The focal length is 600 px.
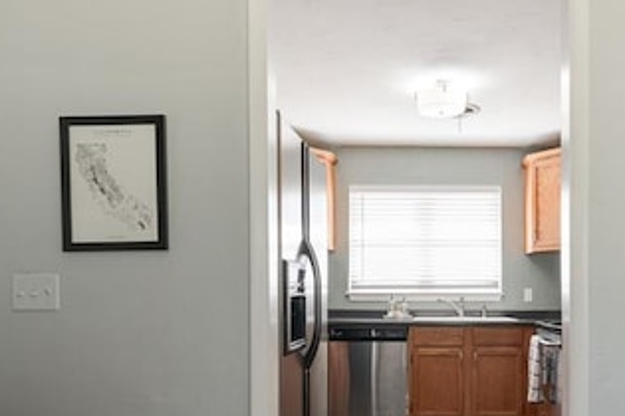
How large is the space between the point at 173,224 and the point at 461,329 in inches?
123

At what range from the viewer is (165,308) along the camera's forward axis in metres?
2.22

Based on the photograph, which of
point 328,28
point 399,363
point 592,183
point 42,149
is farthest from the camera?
point 399,363

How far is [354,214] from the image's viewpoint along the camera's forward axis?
5.53 meters

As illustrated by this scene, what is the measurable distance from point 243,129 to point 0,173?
87cm

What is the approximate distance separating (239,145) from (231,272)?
0.45m

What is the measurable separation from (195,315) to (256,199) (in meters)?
0.47

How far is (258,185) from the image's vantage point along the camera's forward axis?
2216 millimetres

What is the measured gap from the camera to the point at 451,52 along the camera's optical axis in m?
3.37

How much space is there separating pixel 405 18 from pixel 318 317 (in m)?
1.55

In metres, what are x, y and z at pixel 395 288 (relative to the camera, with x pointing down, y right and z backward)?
(0.74, 0.78, -5.41)

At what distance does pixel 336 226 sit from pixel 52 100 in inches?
132

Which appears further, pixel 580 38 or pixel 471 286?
pixel 471 286

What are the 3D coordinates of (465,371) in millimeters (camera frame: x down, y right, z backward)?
(1335, 1247, -4620)

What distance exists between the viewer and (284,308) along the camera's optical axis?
7.99 feet

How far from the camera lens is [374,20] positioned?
3.08m

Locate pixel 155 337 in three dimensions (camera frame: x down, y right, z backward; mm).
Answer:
(472, -542, -2213)

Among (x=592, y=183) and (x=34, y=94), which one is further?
(x=34, y=94)

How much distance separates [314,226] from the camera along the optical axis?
310 centimetres

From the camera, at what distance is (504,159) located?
17.6 feet

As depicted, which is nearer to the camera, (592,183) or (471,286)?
(592,183)

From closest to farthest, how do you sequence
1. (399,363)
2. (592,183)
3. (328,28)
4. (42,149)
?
(592,183) < (42,149) < (328,28) < (399,363)

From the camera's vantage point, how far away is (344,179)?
5.58 m
